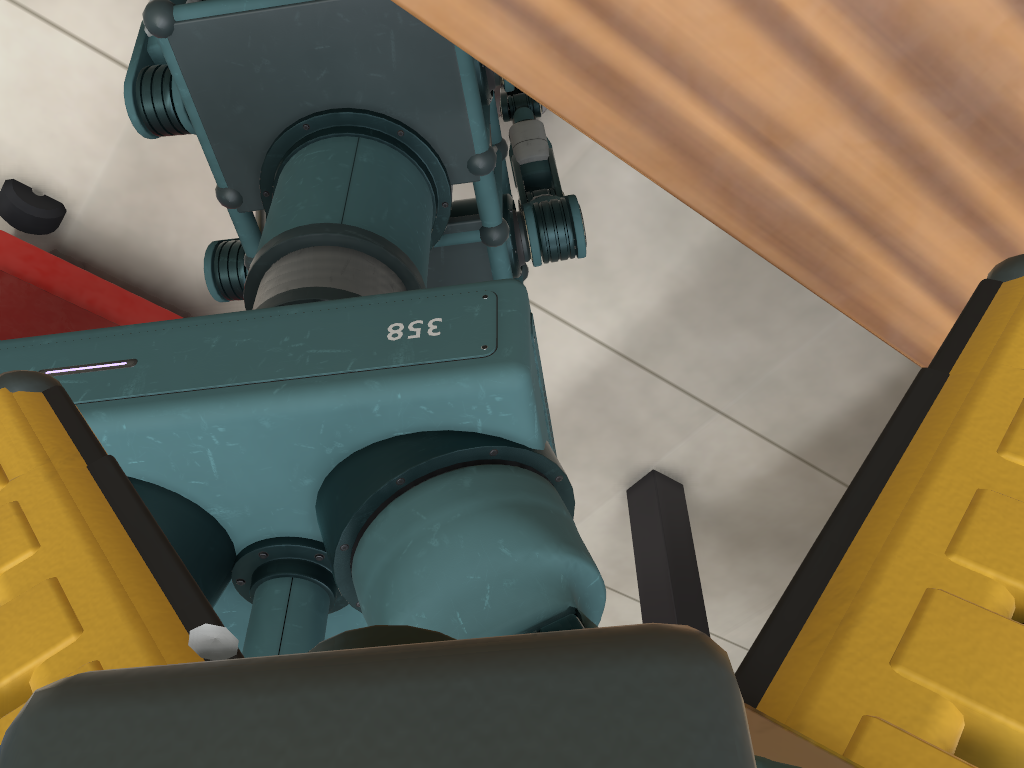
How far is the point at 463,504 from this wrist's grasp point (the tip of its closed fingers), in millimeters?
437

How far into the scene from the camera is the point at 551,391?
1.911 m

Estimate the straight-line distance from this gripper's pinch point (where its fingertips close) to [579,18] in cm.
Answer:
45.7

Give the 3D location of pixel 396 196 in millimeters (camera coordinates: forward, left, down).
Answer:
(903, 107, -174)

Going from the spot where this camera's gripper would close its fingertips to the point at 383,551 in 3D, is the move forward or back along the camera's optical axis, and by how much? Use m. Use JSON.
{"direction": "forward", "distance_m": 0.435}

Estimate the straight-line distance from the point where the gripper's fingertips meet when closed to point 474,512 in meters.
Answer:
0.433

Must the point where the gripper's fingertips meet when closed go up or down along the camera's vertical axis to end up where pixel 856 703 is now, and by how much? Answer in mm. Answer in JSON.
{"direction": "down", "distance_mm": 23}

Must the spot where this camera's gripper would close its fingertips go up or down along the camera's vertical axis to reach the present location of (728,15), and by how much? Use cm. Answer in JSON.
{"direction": "up", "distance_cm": 20.6}

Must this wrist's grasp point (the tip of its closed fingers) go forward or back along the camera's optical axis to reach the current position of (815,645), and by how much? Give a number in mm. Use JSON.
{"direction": "back", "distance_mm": 49}

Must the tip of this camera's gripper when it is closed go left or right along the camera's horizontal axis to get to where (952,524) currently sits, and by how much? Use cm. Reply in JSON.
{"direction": "right", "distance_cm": 3.9}

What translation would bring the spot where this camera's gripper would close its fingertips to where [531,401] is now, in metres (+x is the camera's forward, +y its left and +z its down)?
(0.453, -0.011, 0.009)

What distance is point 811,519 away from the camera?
7.219ft

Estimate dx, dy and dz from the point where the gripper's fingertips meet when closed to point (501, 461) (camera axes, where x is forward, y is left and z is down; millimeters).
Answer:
(470, 7, 46)

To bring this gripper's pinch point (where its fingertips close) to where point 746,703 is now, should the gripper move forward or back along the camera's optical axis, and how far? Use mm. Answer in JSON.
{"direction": "back", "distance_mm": 50}

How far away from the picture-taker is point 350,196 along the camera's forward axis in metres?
0.869

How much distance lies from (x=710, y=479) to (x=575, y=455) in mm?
306

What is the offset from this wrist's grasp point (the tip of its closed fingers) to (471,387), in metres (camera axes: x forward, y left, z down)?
(0.438, 0.024, 0.000)

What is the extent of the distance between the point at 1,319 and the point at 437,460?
1.047 meters

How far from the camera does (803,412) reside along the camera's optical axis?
196.0cm

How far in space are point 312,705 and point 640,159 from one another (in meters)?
0.586
